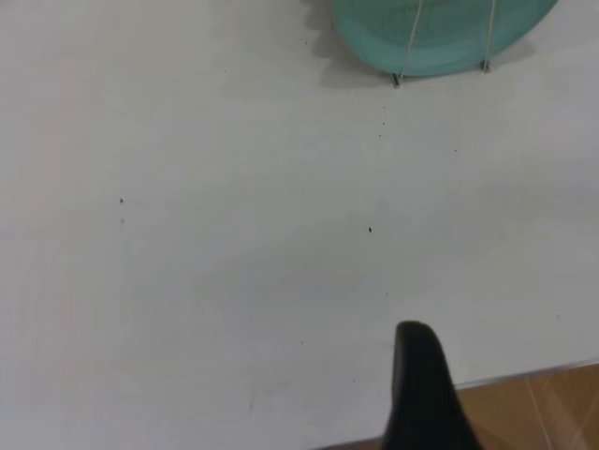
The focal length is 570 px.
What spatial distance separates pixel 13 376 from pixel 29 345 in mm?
25

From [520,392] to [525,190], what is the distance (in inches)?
6.52

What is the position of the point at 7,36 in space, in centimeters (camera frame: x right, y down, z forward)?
(-31.1, -20.4, 60.3)

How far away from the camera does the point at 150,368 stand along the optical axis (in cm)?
43.7

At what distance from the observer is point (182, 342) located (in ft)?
1.46

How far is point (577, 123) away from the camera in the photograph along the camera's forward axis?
510mm

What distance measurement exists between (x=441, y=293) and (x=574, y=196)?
0.469 ft

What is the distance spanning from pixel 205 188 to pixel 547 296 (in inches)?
11.57

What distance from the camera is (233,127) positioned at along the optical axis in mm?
532

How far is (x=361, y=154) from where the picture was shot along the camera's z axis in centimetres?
51.1

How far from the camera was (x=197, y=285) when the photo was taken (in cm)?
46.5

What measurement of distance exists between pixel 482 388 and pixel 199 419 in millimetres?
210

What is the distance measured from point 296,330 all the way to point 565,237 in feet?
0.75

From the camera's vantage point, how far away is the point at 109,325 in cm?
45.5

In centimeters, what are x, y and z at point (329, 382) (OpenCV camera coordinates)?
(1.8, 11.1, 42.4)

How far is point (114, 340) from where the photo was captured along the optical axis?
0.45 metres

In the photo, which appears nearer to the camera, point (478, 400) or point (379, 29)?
point (478, 400)

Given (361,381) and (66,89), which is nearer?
(361,381)

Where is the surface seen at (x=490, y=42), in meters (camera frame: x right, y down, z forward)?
(0.166, -0.170, 0.521)

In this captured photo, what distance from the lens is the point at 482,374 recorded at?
42.0cm

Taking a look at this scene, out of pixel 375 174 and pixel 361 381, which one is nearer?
pixel 361 381
